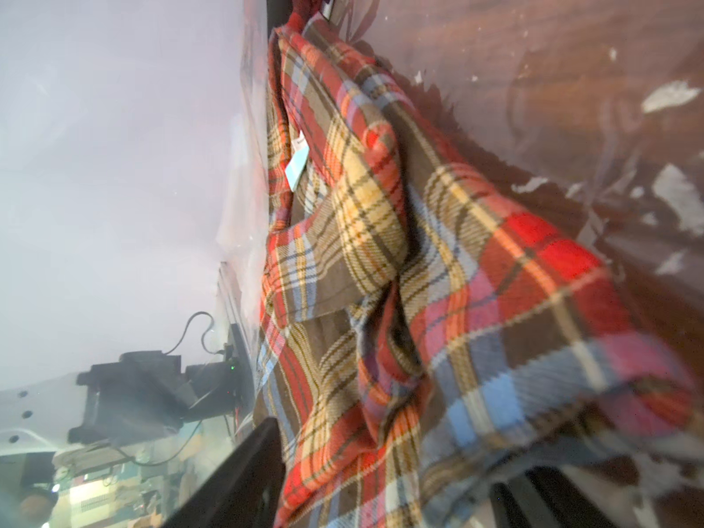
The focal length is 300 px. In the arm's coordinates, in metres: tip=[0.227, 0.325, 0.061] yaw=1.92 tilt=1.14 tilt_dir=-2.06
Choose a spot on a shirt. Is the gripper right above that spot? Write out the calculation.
Shirt: pixel (395, 229)
Where the gripper would land: (364, 431)
Gap right in the image: about 0.011 m
Gap up in the image: about 0.063 m
Image right, in the arm's axes = (cos(yaw), sin(yaw)) = (cos(1.92), sin(1.92)) = (-0.342, 0.940)
Image up, in the arm's axes = (-sin(yaw), cos(yaw)) = (-0.940, -0.342)
Move = gap right * image right + gap up * image up = 0.011 * (-0.342, 0.940) + 0.063 * (-0.940, -0.342) = (-0.063, -0.011) m
New position = tip + move = (0.227, 0.325) + (-0.063, -0.011) = (0.164, 0.314) m
Distance to move = sqrt((-0.063)^2 + (-0.011)^2) = 0.064 m
Lined up (within 0.02 m)? 0.064 >= 0.02, so no
